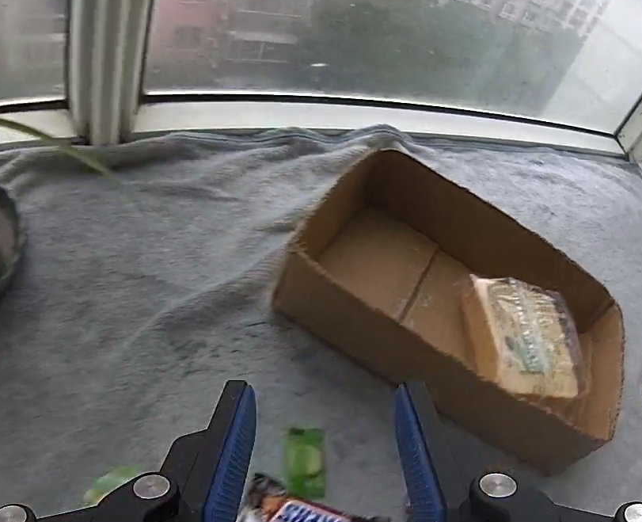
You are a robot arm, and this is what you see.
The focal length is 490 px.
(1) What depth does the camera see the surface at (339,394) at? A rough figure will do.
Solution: It's 31 cm away.
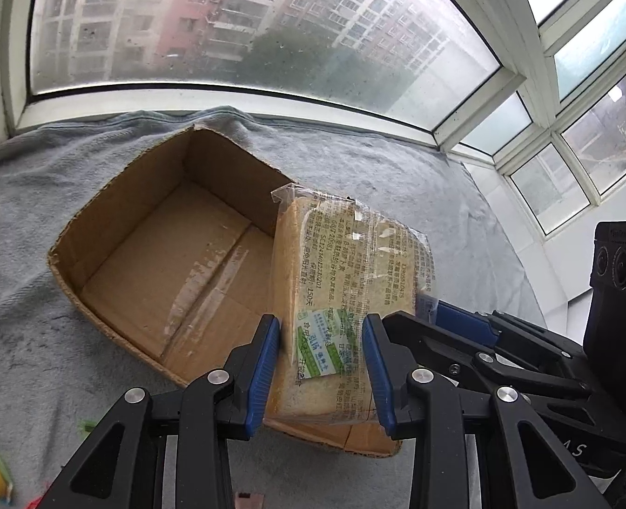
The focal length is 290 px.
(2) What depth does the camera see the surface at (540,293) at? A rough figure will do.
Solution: It's 103 cm away.
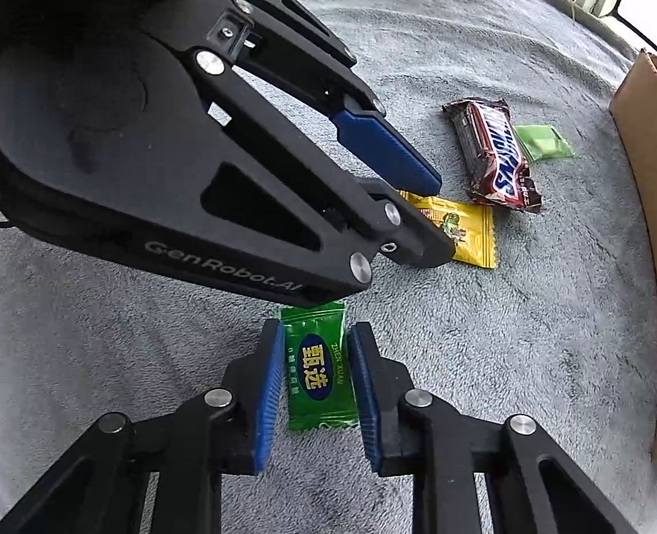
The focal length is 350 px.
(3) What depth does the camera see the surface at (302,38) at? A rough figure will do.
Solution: It's 10 cm away.
